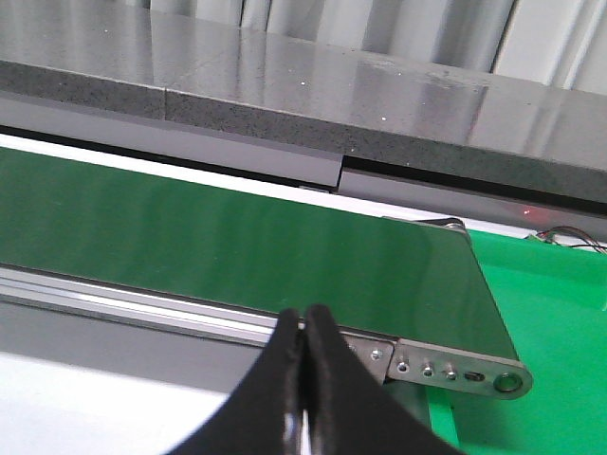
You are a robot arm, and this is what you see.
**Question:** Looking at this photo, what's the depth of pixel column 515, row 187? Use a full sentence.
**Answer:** The camera is separated from pixel column 515, row 187 by 590 millimetres.

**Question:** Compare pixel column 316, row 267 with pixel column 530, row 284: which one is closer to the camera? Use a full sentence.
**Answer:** Between pixel column 316, row 267 and pixel column 530, row 284, the lens is nearest to pixel column 316, row 267.

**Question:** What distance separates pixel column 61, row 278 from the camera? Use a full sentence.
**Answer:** Pixel column 61, row 278 sits 280 millimetres from the camera.

